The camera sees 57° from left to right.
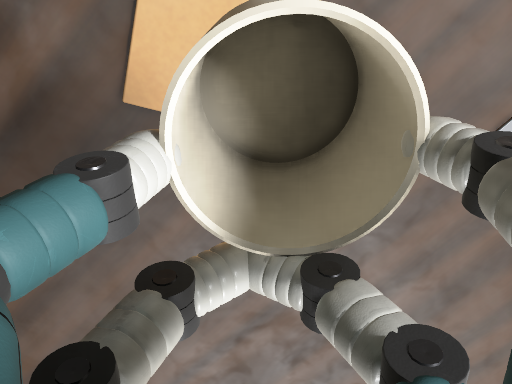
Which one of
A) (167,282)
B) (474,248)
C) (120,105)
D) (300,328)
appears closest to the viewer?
(167,282)

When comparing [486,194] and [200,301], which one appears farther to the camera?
[200,301]

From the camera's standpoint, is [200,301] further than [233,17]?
Yes

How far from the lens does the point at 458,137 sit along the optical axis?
11.1 cm

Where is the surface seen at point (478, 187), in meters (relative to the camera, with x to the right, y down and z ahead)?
(0.050, -0.001, 0.105)

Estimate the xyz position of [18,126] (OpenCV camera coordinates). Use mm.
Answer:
(-167, -46, 328)

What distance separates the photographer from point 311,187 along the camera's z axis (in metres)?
0.161

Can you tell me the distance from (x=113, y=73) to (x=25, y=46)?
2.24 inches

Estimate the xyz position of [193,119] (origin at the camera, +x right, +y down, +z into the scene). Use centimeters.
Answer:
(-2.0, -2.4, 15.3)

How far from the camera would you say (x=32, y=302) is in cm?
40.3

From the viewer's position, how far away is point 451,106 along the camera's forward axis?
0.329 metres

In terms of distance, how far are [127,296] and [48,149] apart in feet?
0.828

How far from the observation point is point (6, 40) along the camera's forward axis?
30.0 centimetres

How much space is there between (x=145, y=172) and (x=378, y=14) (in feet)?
0.792

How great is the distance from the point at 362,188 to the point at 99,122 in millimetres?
239

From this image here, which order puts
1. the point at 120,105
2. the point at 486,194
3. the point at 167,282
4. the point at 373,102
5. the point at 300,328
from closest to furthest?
1. the point at 486,194
2. the point at 167,282
3. the point at 373,102
4. the point at 120,105
5. the point at 300,328

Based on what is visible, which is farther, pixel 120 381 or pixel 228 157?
pixel 228 157

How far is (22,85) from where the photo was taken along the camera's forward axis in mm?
314

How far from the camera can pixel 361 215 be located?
0.435ft

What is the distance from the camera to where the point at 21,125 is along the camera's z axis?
32.7cm

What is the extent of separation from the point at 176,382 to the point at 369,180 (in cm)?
38.3

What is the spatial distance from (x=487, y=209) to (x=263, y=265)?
0.060 meters

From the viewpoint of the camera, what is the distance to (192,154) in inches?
5.54
